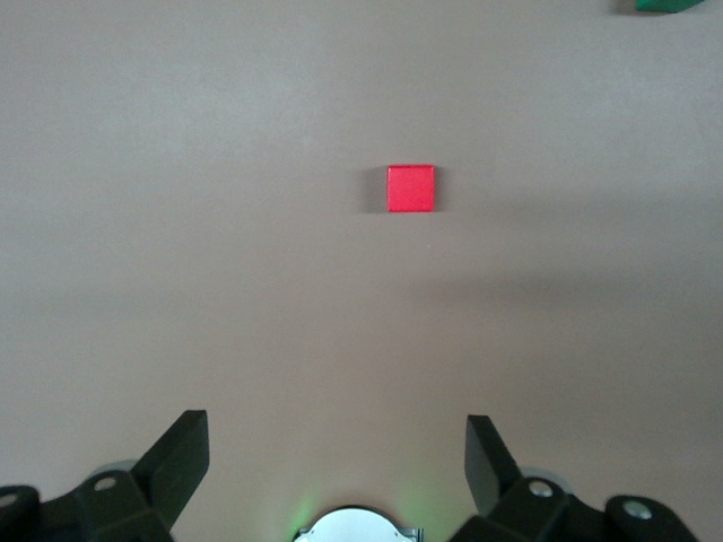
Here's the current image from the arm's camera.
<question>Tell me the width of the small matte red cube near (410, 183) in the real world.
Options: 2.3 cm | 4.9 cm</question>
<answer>4.9 cm</answer>
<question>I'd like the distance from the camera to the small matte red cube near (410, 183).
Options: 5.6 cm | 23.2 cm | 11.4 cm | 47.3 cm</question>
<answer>47.3 cm</answer>
